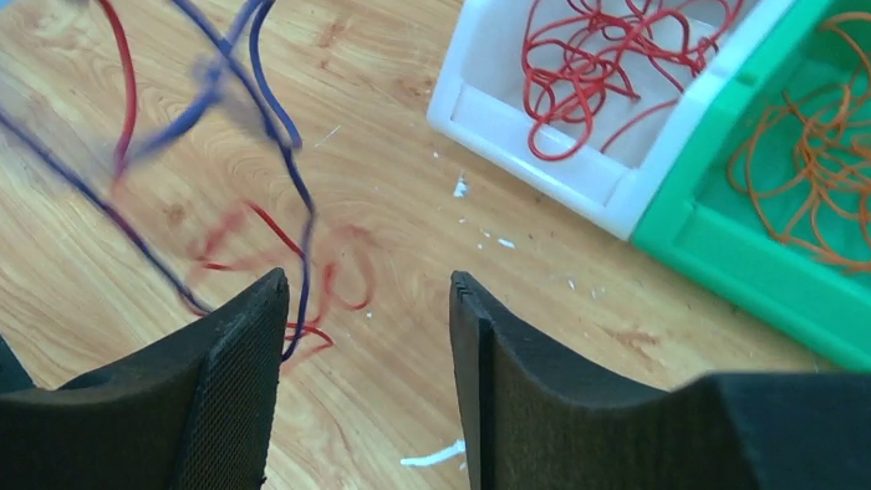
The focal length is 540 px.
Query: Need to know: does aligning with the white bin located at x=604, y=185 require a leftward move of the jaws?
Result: No
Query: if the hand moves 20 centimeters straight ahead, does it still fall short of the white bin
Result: No
